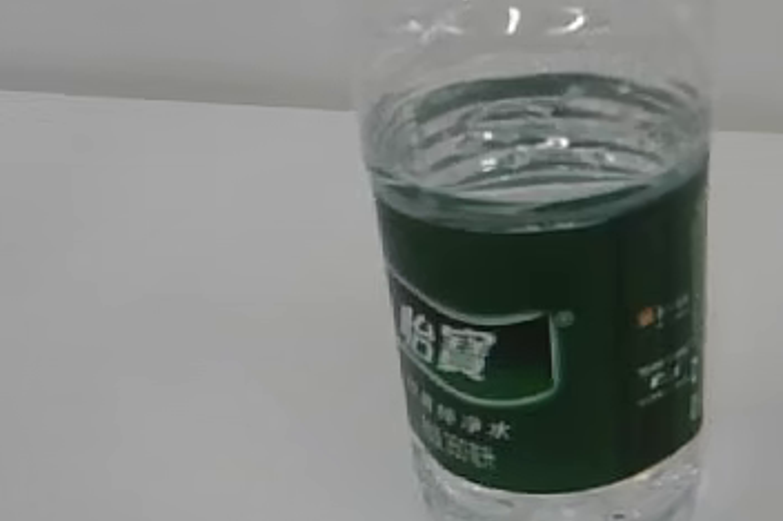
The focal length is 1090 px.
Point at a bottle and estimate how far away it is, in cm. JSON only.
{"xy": [532, 83], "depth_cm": 16.9}
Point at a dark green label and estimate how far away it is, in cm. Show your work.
Position in the image: (552, 343)
Edge pixels: (402, 354), (701, 323)
Apparent span = sqrt((701 - 402)^2 + (354 - 323)^2) = 301 px
Real span: about 5.5 cm
Depth = focal length * real span / apparent span = 1090 * 5.5 / 301 = 19.9 cm
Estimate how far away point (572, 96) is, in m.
0.169
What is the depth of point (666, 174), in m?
0.176
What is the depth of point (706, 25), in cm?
39.0
